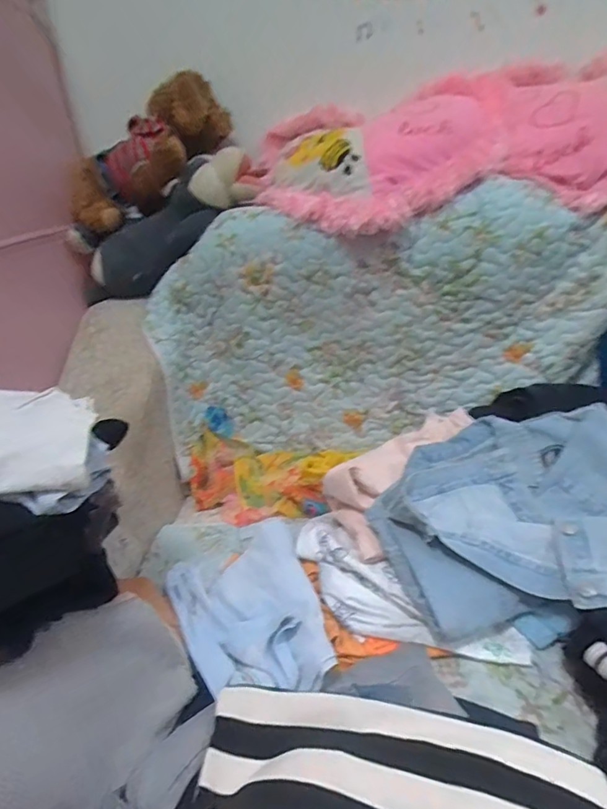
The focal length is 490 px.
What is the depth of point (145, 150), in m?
0.908
